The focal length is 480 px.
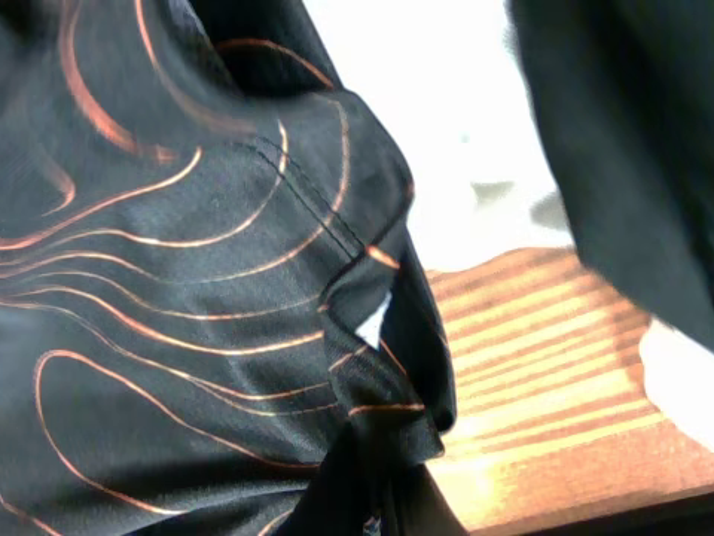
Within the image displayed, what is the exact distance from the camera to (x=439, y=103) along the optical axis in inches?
3.17

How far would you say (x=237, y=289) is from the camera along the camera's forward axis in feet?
0.364

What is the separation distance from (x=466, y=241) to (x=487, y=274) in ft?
0.068

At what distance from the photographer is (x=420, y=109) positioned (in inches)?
3.24

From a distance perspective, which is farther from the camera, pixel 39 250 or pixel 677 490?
pixel 677 490

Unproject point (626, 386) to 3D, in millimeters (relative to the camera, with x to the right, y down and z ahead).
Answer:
(85, 37, 149)

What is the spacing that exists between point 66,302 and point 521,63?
116 mm

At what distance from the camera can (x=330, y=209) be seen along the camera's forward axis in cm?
9.7

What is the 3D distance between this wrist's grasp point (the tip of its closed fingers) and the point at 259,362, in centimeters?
4.1

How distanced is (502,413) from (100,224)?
12.9 centimetres

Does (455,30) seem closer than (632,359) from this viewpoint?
Yes

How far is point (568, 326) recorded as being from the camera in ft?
0.425

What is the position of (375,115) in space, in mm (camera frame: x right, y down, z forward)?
(3, -27, 85)

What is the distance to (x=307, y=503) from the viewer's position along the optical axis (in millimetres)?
61

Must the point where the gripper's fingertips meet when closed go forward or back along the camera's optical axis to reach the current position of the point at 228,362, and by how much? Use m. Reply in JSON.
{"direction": "forward", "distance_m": 0.031}

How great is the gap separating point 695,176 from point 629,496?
0.642ft

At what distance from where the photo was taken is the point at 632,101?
0.061m

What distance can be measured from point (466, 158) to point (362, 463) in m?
0.055

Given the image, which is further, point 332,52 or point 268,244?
point 268,244

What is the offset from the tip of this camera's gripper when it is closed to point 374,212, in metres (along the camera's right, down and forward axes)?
(0.001, -0.046, 0.001)

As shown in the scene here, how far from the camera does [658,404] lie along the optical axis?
151 mm

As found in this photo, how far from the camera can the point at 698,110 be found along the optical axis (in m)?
0.052

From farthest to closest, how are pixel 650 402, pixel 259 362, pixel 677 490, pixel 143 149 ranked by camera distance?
pixel 677 490 → pixel 650 402 → pixel 259 362 → pixel 143 149

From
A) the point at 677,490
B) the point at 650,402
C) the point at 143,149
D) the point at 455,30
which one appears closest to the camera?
the point at 455,30

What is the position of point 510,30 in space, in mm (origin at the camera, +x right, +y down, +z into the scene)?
(23, -35, 70)

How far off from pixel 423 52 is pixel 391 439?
63 mm

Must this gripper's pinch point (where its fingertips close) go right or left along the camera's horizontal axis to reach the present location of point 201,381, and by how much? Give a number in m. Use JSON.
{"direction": "left", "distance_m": 0.045}
